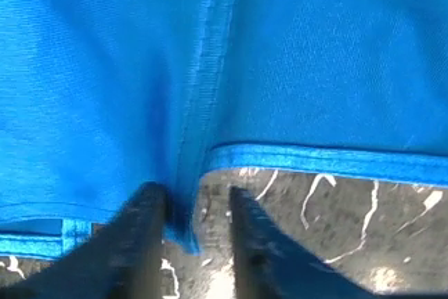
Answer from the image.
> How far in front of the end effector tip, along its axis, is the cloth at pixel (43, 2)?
around 30 millimeters
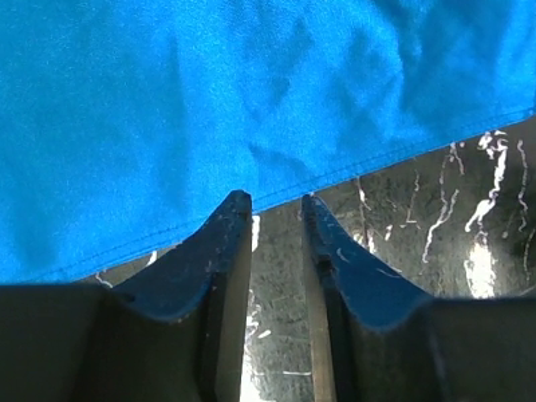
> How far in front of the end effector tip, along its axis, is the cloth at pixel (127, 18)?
around 63 millimeters
